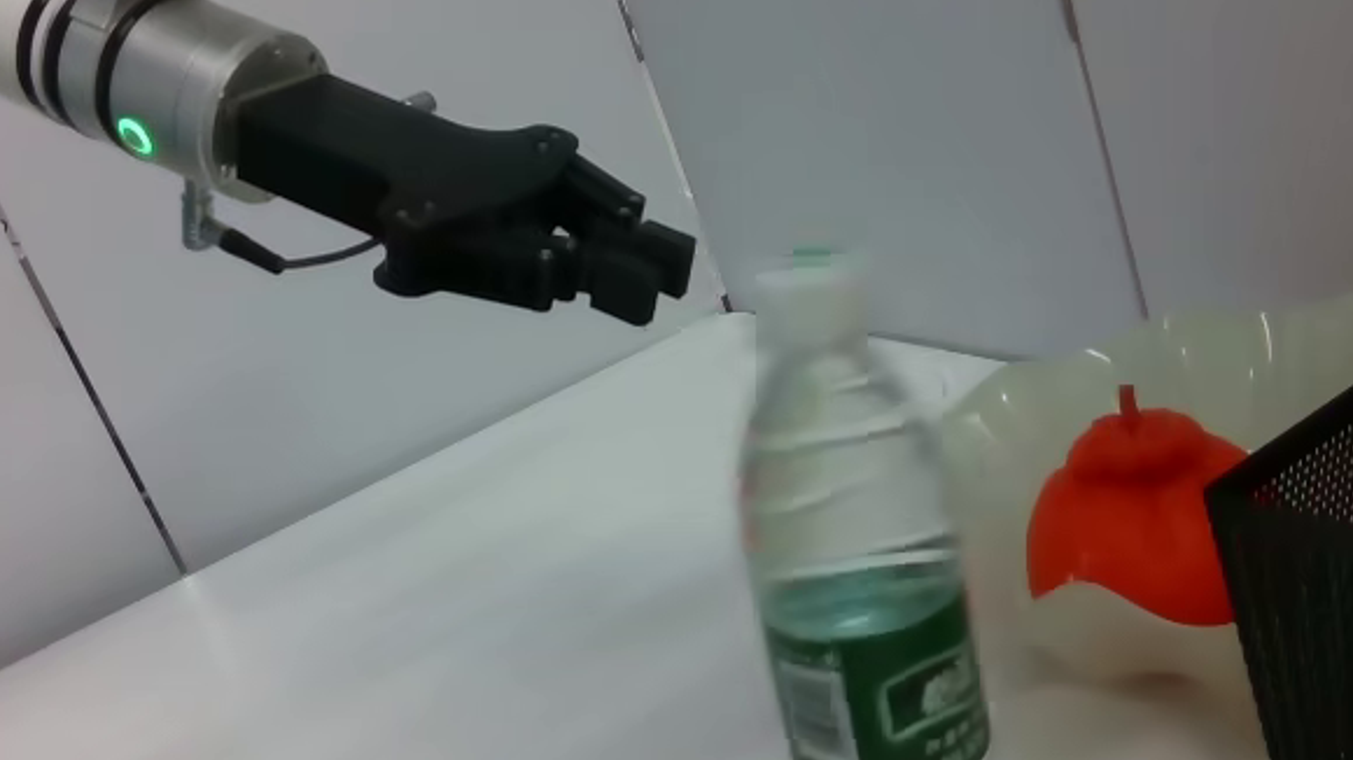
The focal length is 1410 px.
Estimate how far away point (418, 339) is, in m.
0.927
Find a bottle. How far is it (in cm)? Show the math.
Location: (854, 551)
Edges: (755, 586), (958, 543)
Span in the image = √((958 − 755)² + (586 − 543)²) = 208 px
Actual span ≈ 5.7 cm
Depth = focal length × actual span / span in the image = 1410 × 5.7 / 208 = 38.6 cm
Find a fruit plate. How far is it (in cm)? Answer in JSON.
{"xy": [1246, 371], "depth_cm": 55.9}
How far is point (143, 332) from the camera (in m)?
0.859
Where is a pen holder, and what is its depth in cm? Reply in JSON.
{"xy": [1300, 516], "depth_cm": 31.3}
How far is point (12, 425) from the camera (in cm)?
83.7
